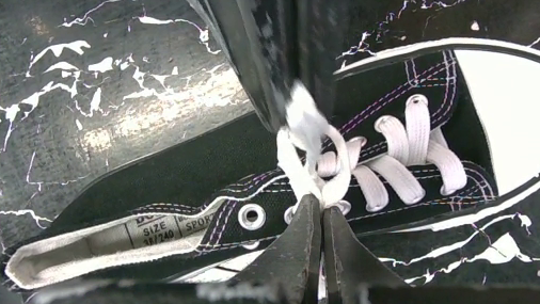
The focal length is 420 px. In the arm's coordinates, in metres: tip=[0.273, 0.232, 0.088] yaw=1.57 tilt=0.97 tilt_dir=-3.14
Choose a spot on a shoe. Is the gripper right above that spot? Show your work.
Shoe: at (457, 126)
Where the gripper would land: (322, 214)
Gap right in the picture ≈ 0.057 m
Gap up in the picture ≈ 0.036 m
Picture right, in the arm's axes = (cos(yaw), sin(yaw)) = (cos(1.57), sin(1.57)) = (0.001, 1.000)
Picture up, in the arm's axes = (-sin(yaw), cos(yaw)) = (-1.000, 0.001)
Move = gap right * picture right + gap up * picture up = 0.057 * (0.001, 1.000) + 0.036 * (-1.000, 0.001) = (-0.036, 0.057) m
Goal = tip + move = (0.273, 0.232) + (-0.036, 0.057) = (0.237, 0.289) m
Length of the move = sqrt((-0.036)^2 + 0.057^2) = 0.067 m
Lined up (within 0.02 m)? 0.067 >= 0.02, so no
